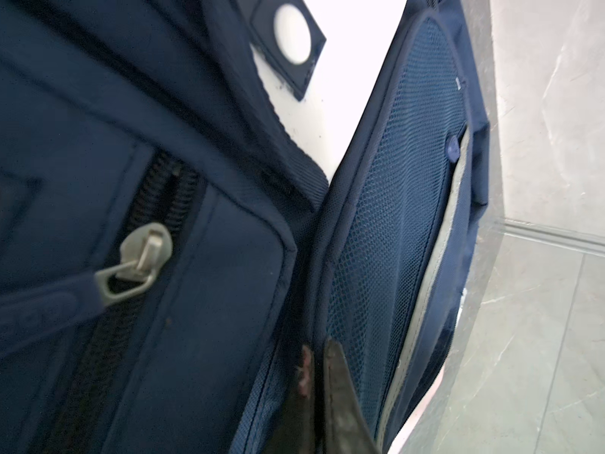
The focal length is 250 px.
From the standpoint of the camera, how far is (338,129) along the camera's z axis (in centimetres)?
9.5

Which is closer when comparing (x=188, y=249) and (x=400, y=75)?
(x=188, y=249)

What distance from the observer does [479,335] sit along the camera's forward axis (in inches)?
27.54

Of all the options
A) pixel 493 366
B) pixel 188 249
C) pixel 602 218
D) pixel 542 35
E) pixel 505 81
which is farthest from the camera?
pixel 493 366

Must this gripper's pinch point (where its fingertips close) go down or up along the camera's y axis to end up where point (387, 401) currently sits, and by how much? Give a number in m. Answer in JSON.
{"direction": "down", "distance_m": 0.053}

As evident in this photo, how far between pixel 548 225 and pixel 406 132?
0.83m

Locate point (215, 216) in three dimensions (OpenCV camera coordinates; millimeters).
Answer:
(-23, -3, 70)

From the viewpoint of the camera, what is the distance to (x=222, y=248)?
0.241ft

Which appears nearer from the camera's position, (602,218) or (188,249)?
(188,249)

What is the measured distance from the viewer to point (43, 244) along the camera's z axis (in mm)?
52

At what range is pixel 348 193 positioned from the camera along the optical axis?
0.10m

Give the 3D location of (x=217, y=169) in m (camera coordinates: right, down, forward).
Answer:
(-0.022, -0.014, 0.068)

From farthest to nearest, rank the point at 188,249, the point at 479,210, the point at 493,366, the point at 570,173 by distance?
the point at 493,366, the point at 570,173, the point at 479,210, the point at 188,249

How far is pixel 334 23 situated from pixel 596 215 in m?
0.84

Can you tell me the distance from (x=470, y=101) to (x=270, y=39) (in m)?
0.19

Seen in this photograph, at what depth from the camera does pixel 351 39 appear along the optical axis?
0.09m

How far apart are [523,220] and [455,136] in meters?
0.75

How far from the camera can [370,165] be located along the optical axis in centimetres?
10.5

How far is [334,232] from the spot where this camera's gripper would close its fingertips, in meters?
0.05

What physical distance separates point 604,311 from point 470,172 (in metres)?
0.76

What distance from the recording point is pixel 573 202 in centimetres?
55.4

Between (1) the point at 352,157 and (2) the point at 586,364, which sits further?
(2) the point at 586,364

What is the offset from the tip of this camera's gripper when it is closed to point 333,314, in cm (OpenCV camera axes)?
(0.6, -1.5, 0.6)

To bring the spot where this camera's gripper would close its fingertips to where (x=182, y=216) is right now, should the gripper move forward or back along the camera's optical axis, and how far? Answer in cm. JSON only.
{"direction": "back", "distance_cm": 3.0}

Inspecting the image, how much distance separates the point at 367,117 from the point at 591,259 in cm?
91.6

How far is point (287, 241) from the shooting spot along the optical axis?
0.09 m

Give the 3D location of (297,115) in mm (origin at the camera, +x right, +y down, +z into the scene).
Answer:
(-1, -33, 79)
